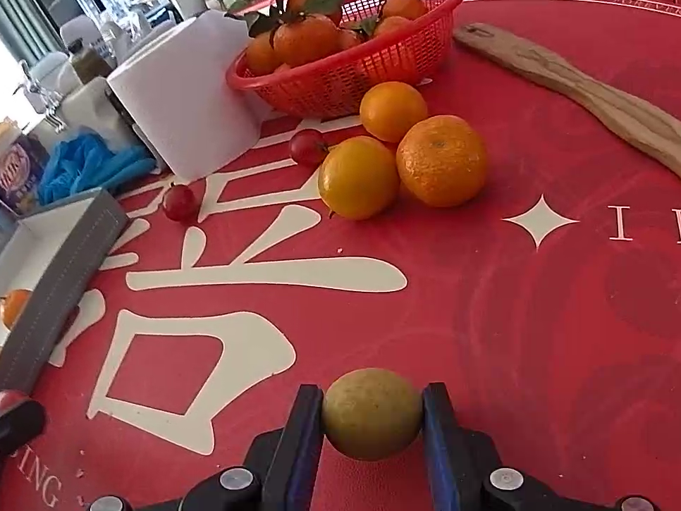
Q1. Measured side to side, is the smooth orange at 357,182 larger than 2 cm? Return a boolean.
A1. true

